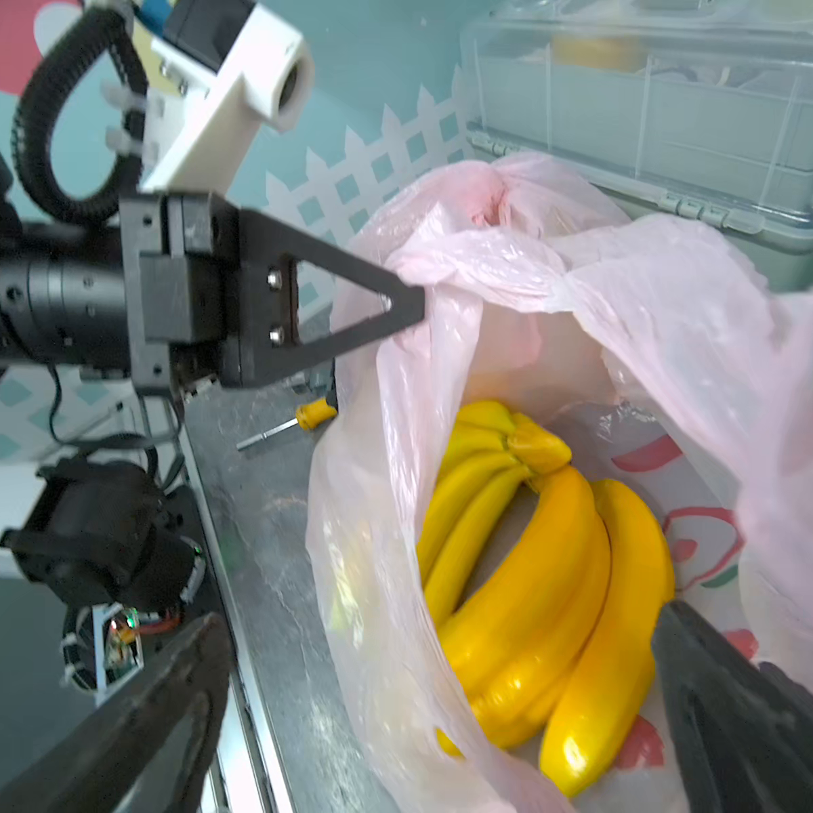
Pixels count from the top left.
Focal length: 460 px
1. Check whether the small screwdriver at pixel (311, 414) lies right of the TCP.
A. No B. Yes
A
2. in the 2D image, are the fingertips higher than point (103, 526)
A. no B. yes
A
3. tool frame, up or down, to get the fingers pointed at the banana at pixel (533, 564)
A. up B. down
B
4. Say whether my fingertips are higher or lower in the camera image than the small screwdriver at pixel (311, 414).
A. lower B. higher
A
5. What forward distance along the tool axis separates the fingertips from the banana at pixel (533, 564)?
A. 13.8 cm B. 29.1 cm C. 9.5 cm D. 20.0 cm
A
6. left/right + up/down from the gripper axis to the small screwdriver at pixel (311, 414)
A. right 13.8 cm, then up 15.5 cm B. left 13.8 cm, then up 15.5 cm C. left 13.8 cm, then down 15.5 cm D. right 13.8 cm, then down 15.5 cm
C
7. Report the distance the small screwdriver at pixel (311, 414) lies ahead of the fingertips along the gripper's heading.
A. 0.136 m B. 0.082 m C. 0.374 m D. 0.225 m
C
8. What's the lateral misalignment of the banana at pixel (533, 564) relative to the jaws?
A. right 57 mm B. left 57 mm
A
